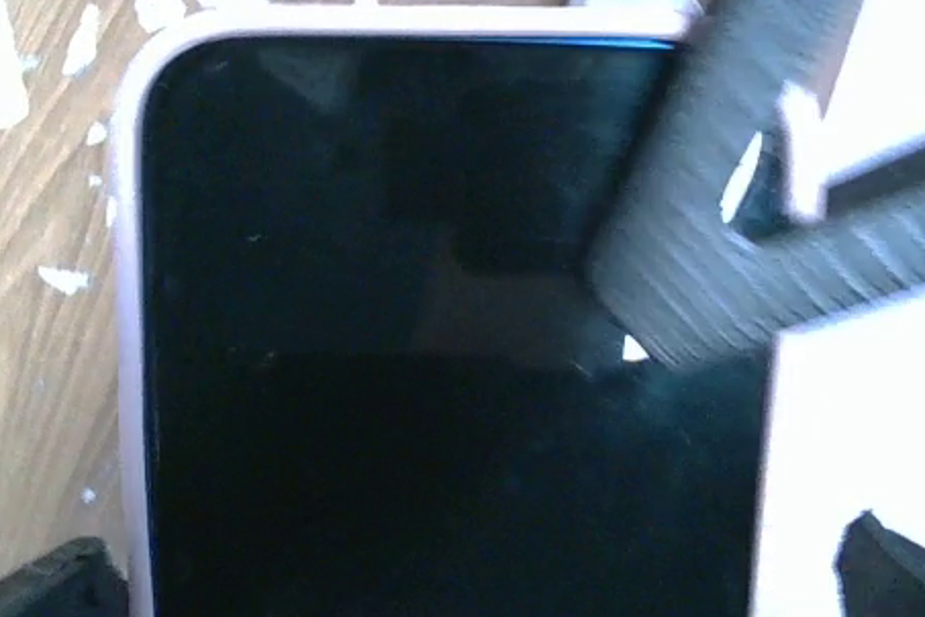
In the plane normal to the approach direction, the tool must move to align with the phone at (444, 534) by 0.5 centimetres to the left and 0.7 centimetres up.
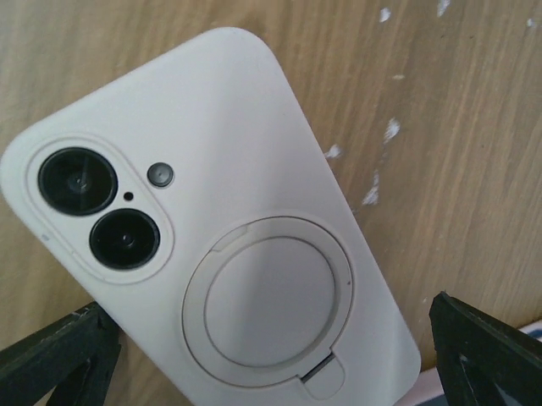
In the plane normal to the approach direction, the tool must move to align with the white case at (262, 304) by 0.3 centimetres to the left and 0.1 centimetres up.
